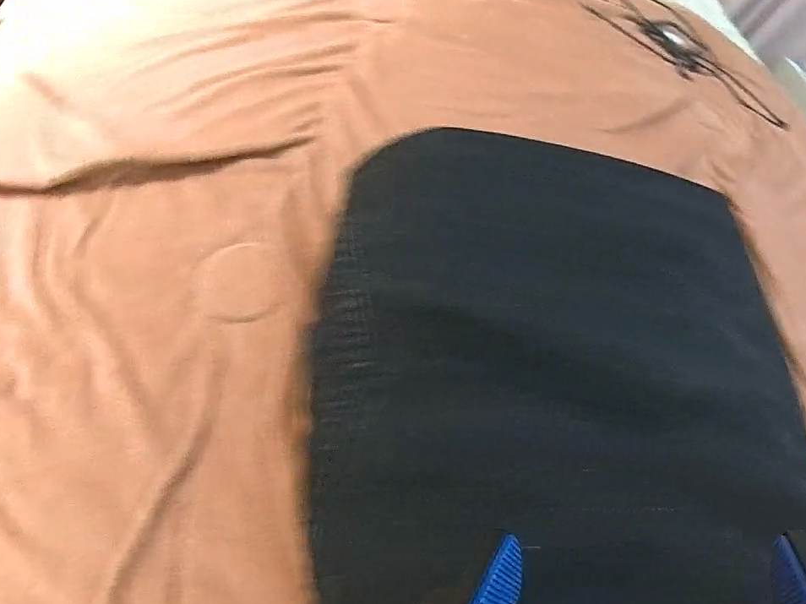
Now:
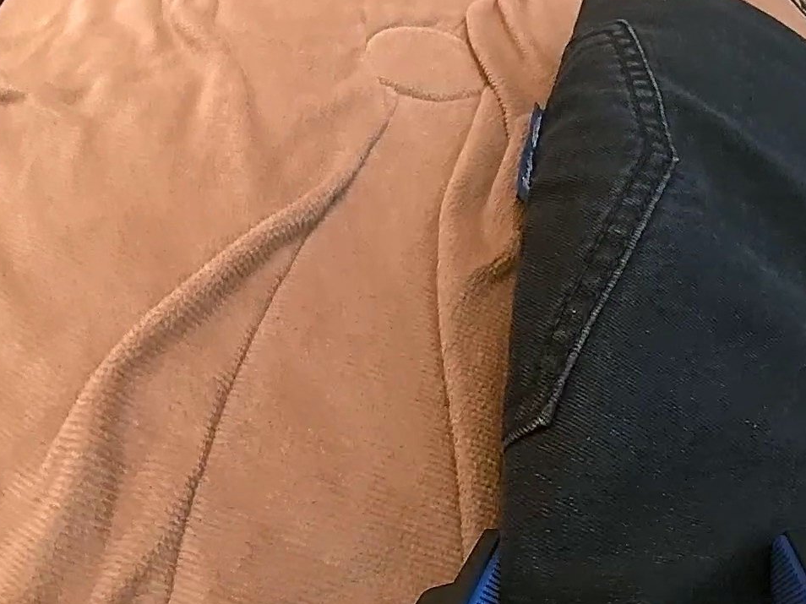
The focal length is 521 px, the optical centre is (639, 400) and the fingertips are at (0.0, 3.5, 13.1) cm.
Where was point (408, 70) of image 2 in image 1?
[230, 297]
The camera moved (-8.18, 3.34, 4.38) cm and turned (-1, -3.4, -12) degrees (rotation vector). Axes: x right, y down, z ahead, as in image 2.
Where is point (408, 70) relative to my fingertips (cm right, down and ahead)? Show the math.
Match in image 1: (230, 297)
Lens distortion: too large to triangulate
Estimated depth ≈ 14.9 cm
Right of the camera ≈ -8.5 cm
Down from the camera ≈ -12.1 cm
From the fingertips = (right, down, depth) - fingertips = (-8.5, -12.1, 14.9) - (0.0, 3.5, 13.1) = (-8.5, -15.6, 1.8) cm
Would the fingertips close on that exact spot? no
